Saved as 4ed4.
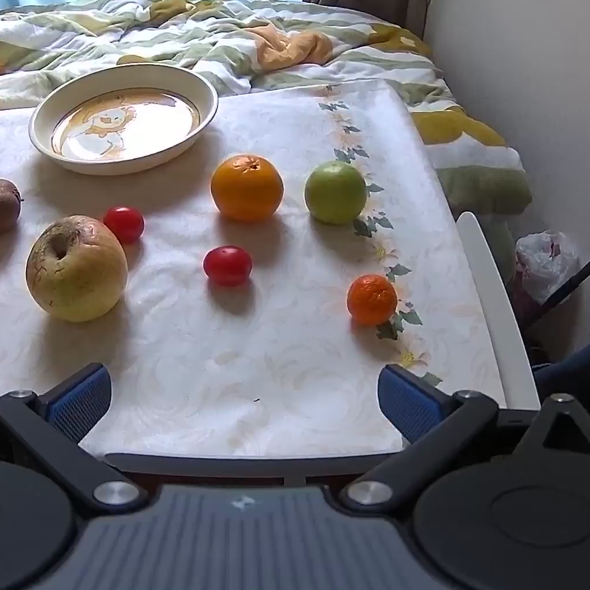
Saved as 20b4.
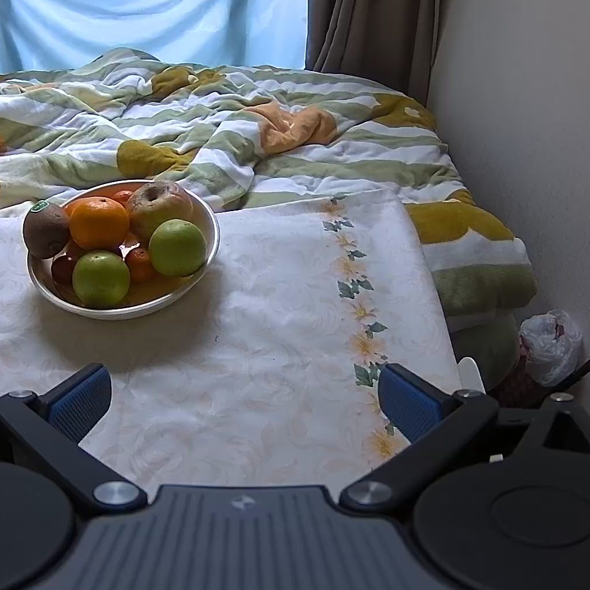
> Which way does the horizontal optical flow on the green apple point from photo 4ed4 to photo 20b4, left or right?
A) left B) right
A
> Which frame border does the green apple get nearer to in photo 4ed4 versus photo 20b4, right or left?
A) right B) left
A
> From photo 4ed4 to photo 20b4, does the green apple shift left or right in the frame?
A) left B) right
A
